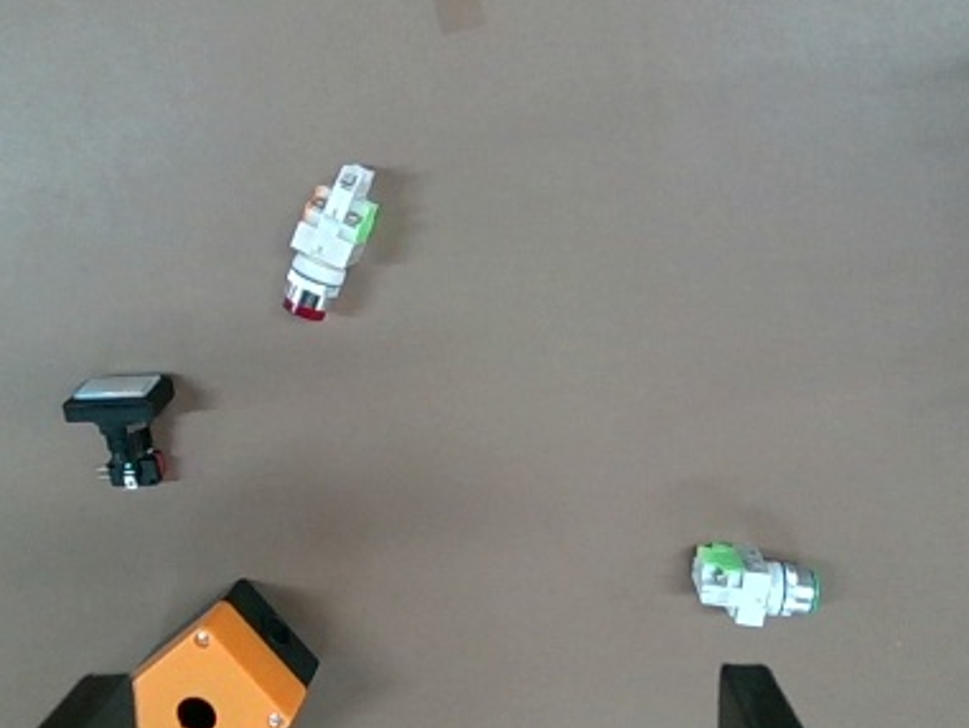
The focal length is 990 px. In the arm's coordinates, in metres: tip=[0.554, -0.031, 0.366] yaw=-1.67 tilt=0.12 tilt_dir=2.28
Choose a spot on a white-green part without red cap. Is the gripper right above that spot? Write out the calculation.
White-green part without red cap: pixel (754, 584)
Where the gripper would land: (536, 312)
Error right in the picture ≈ 0.112 m
Error up in the picture ≈ -0.139 m
Picture right, in the arm's axes = (cos(yaw), sin(yaw)) = (cos(-1.67), sin(-1.67)) = (-0.099, -0.995)
Picture up, in the arm's axes = (-sin(yaw), cos(yaw)) = (0.995, -0.099)
Move = error right × picture right + error up × picture up = 0.112 × (-0.099, -0.995) + (-0.139) × (0.995, -0.099) = (-0.149, -0.098) m
New position = tip + move = (0.554, -0.031) + (-0.149, -0.098) = (0.405, -0.129) m
Length of the move = √((-0.149)² + (-0.098)²) = 0.178 m
Lined up (within 0.02 m)? 0.178 ≥ 0.02, so no
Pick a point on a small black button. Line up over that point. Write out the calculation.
Small black button: pixel (123, 416)
Where the gripper would land: (536, 312)
Error right in the picture ≈ -0.218 m
Error up in the picture ≈ -0.048 m
Picture right, in the arm's axes = (cos(yaw), sin(yaw)) = (cos(-1.67), sin(-1.67)) = (-0.099, -0.995)
Picture up, in the arm's axes = (-sin(yaw), cos(yaw)) = (0.995, -0.099)
Move = error right × picture right + error up × picture up = -0.218 × (-0.099, -0.995) + (-0.048) × (0.995, -0.099) = (-0.026, 0.222) m
New position = tip + move = (0.554, -0.031) + (-0.026, 0.222) = (0.528, 0.191) m
Length of the move = √((-0.026)² + 0.222²) = 0.224 m
Lined up to begin with (within 0.02 m)? 0.224 ≥ 0.02, so no
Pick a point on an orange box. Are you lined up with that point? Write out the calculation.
Orange box: pixel (217, 688)
Where the gripper would land: (536, 312)
Error right in the picture ≈ -0.167 m
Error up in the picture ≈ -0.187 m
Picture right, in the arm's axes = (cos(yaw), sin(yaw)) = (cos(-1.67), sin(-1.67)) = (-0.099, -0.995)
Picture up, in the arm's axes = (-sin(yaw), cos(yaw)) = (0.995, -0.099)
Move = error right × picture right + error up × picture up = -0.167 × (-0.099, -0.995) + (-0.187) × (0.995, -0.099) = (-0.170, 0.185) m
New position = tip + move = (0.554, -0.031) + (-0.170, 0.185) = (0.384, 0.154) m
Length of the move = √((-0.170)² + 0.185²) = 0.251 m
Lined up (within 0.02 m)? 0.251 ≥ 0.02, so no
